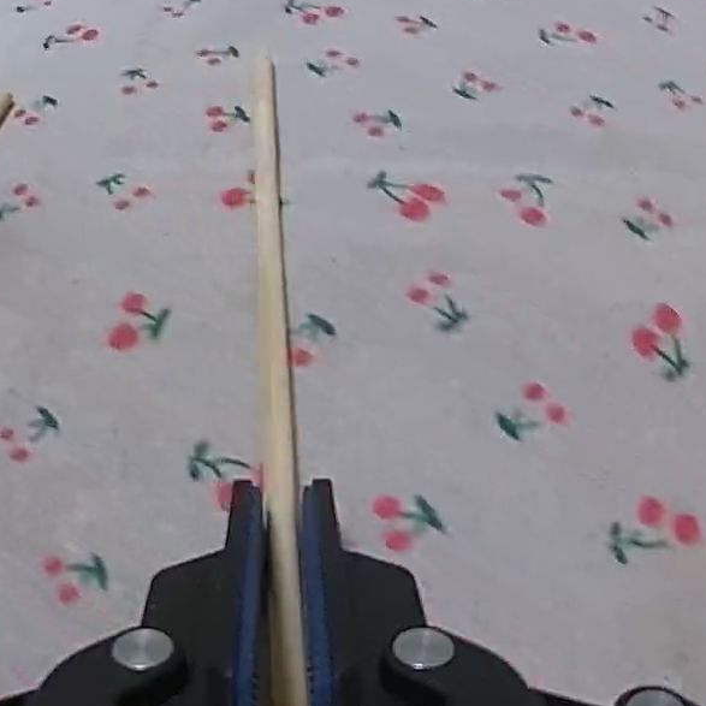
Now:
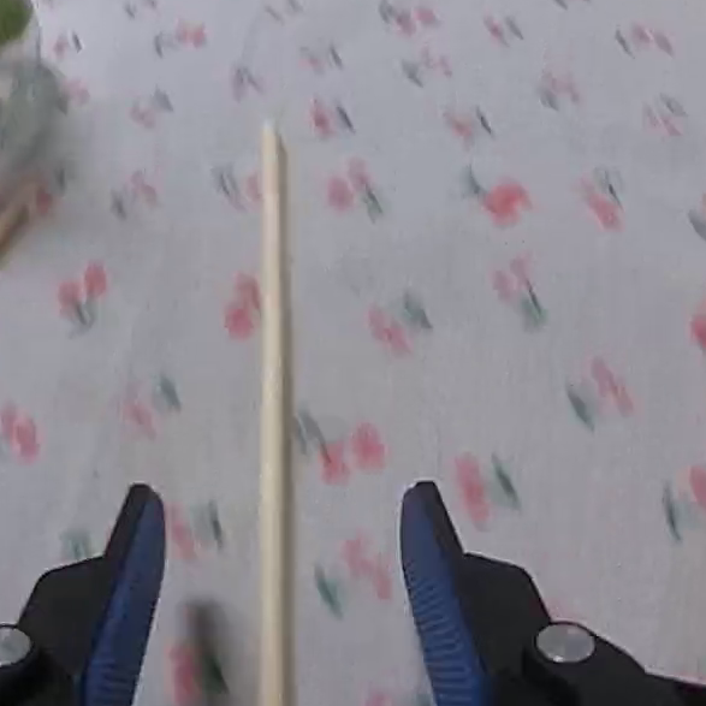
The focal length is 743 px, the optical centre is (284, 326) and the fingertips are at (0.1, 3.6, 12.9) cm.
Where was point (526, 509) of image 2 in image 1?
[452, 537]
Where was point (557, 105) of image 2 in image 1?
[475, 103]
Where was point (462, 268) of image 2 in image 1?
[372, 275]
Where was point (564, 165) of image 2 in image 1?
[483, 165]
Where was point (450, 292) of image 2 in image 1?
[359, 301]
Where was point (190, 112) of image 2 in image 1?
[79, 114]
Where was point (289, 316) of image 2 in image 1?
[179, 331]
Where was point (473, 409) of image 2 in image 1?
[387, 428]
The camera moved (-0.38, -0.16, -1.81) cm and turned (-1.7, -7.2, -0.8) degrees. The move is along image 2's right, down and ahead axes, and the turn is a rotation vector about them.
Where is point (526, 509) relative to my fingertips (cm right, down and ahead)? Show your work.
In image 1: (452, 537)
Lens distortion: too large to triangulate
Estimated depth ≈ 14.1 cm
Right of the camera ≈ 4.9 cm
Down from the camera ≈ 3.7 cm
From the fingertips = (right, down, depth) − fingertips = (4.9, 3.7, 14.1) − (0.1, 3.6, 12.9) = (4.8, 0.1, 1.2) cm
Between the fingers? maybe
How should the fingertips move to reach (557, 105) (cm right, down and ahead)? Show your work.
In image 1: (475, 103)
Lens distortion: too large to triangulate
Estimated depth ≈ 20.0 cm
Right of the camera ≈ 8.0 cm
Down from the camera ≈ -6.5 cm
From the fingertips = (right, down, depth) − fingertips = (8.0, -6.5, 20.0) − (0.1, 3.6, 12.9) = (7.9, -10.1, 7.1) cm
Between the fingers? no
